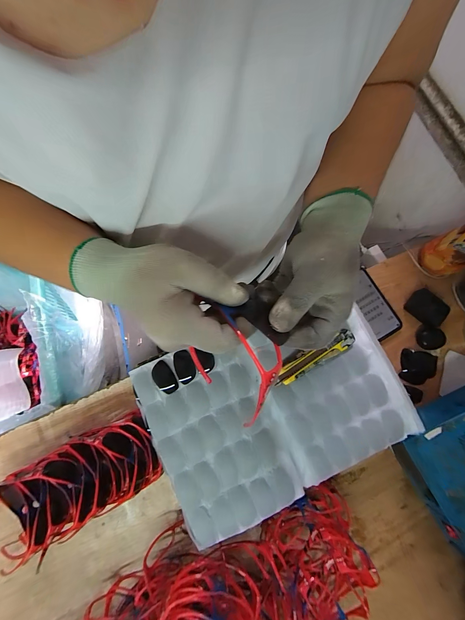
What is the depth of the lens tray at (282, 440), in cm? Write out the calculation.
Endpoints: (162, 465), (390, 361)
Actual size ≈ 42.5 cm
Apparent size = √((390 − 162)² + (465 − 361)²) = 251 px
Focal length ≈ 260 px
Distance from the camera = focal length × actual size / apparent size = 260 × 42.5 / 251 = 44.0 cm
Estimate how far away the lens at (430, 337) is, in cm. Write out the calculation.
Endpoints: (415, 337), (446, 337)
Actual size ≈ 6.9 cm
Apparent size = 446 − 415 = 31 px
Distance from the camera = focal length × actual size / apparent size = 260 × 6.9 / 31 = 57.9 cm
